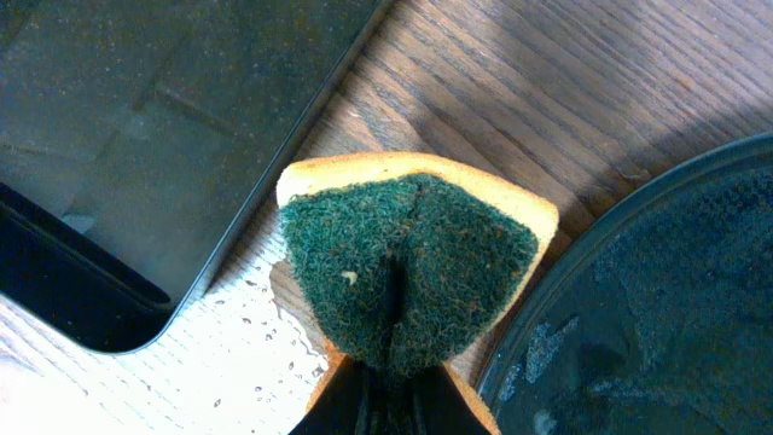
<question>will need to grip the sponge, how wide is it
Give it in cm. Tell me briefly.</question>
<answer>Just about 4.9 centimeters.</answer>
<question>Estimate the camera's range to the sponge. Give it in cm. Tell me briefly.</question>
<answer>It's 7.5 centimeters away.</answer>
